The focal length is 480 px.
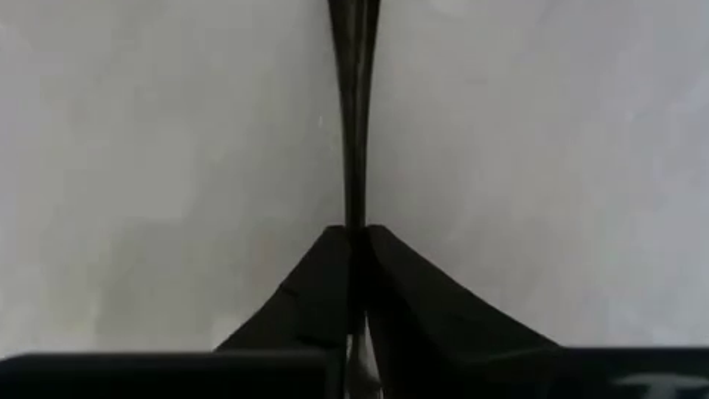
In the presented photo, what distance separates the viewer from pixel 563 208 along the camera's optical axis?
0.097 metres

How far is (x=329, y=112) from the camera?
0.089 metres

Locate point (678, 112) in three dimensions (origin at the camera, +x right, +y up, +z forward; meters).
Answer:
(0.063, 0.017, 0.096)

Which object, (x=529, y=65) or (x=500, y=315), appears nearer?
(x=500, y=315)

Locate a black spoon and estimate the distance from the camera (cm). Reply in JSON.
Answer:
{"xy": [353, 86], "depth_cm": 8.8}

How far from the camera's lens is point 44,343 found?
0.302ft

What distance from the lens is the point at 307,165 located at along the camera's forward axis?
0.302 ft

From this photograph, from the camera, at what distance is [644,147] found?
0.317ft

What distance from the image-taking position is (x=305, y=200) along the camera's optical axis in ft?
0.304

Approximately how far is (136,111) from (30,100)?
0.021 meters

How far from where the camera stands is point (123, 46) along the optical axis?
8.8 cm

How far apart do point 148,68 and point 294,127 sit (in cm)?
3.0

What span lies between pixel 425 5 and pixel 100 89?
63 mm

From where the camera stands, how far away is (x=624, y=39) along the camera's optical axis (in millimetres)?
95

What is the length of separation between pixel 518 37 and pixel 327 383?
8.0 cm

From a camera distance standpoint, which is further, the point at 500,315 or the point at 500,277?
the point at 500,277

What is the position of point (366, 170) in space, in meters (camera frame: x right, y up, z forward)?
(0.002, 0.006, 0.091)
